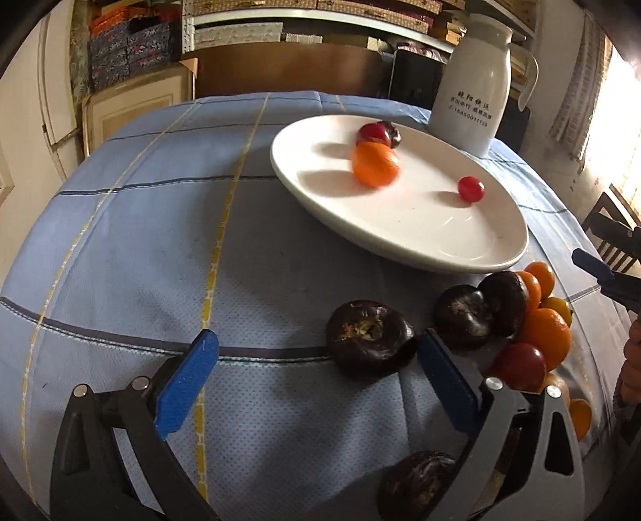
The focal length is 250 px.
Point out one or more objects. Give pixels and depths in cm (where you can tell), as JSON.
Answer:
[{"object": "tall white thermos jug", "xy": [477, 84], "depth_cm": 27.2}, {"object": "blue checked cloth", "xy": [160, 241], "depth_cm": 16.0}, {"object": "white oval plate", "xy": [401, 237]}, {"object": "orange kumquat", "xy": [375, 164], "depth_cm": 18.7}, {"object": "dark chair", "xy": [613, 237]}, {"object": "tomato", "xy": [521, 367]}]

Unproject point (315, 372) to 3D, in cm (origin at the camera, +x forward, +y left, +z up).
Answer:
(11.7, 0.1, -5.5)

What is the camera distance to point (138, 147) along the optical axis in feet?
0.867

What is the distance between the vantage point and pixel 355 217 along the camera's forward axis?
0.180m

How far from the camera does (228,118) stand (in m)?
0.341

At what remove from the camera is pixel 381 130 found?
0.238 metres

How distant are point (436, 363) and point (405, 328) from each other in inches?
1.05

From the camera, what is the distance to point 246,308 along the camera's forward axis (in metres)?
0.136

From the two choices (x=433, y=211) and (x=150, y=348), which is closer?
(x=150, y=348)

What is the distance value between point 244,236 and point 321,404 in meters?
0.123

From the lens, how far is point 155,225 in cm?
17.1

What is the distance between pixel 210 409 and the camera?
9.7 centimetres

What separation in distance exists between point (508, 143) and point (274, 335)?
1663mm

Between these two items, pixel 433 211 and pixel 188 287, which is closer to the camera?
pixel 188 287

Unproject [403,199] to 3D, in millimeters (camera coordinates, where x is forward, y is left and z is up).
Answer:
(211, -79, 59)

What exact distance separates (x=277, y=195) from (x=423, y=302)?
0.475ft

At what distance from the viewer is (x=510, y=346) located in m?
0.106

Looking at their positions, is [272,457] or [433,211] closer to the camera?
[272,457]
